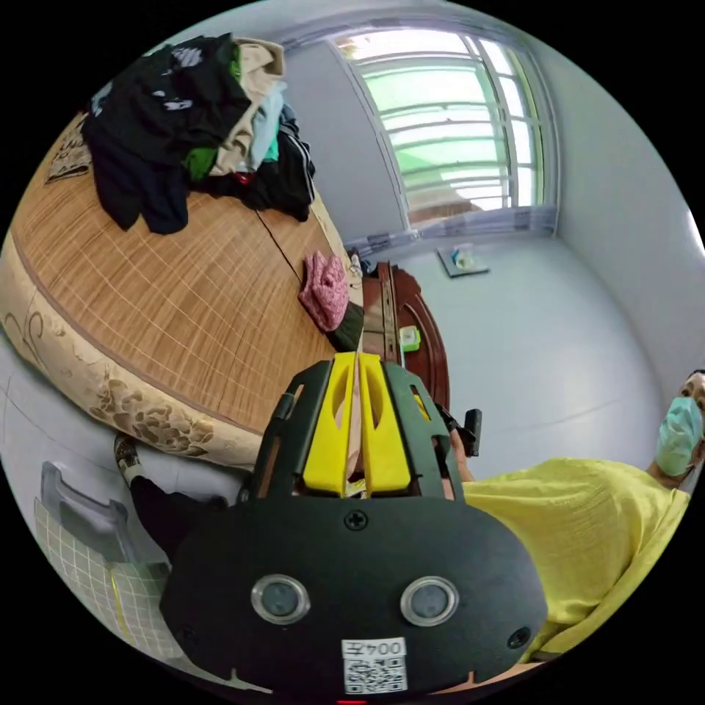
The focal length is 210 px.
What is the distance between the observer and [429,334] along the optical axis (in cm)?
153.3

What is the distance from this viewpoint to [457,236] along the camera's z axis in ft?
7.030

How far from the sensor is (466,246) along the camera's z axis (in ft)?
6.873

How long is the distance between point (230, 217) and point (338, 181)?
1871mm

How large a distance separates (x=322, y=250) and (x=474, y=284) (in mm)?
1532

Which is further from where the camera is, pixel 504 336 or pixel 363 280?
pixel 363 280

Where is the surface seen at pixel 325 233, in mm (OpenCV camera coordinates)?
(-204, -848, 1221)

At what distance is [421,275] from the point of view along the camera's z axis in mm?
2089

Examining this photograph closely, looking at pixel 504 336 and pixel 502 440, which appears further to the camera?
pixel 504 336

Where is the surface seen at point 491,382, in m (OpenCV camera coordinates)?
(0.985, 0.163, 1.301)

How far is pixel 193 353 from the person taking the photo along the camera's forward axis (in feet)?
1.123

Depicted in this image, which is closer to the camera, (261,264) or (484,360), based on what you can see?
(261,264)

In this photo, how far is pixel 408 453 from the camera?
0.069 meters

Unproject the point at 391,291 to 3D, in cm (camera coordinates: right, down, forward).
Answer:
(32.0, -63.0, 181.6)

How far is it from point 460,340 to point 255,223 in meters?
1.579

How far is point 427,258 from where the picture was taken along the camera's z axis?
2216 millimetres

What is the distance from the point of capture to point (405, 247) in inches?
92.97

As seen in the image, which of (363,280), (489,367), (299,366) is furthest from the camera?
(363,280)

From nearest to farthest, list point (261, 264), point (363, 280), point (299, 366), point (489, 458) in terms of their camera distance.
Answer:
point (261, 264) → point (299, 366) → point (489, 458) → point (363, 280)

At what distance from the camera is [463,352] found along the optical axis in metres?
1.494

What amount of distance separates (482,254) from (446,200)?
84.8 centimetres

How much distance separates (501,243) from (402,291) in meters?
1.604

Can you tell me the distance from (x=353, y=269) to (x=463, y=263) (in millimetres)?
1272
